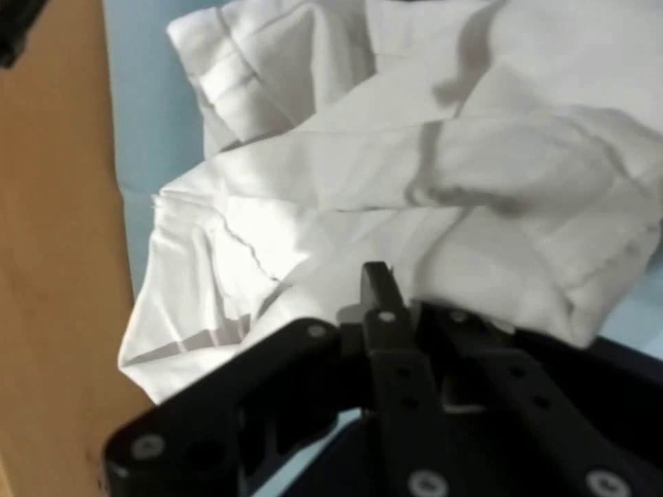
greater camera distance (the point at [640, 109], the point at [246, 419]): the point at [640, 109]
the point at [25, 169] behind the point at [333, 455] (depth): 20 centimeters
the point at [529, 365] depth from viewpoint: 10 centimeters
3D dist the point at [25, 169] to the point at [333, 455]: 28 centimeters
the point at [341, 353] depth from viewpoint: 12 centimeters
the point at [7, 326] z-depth: 31 centimeters
the point at [529, 365] distance from the point at [7, 326]: 32 centimeters
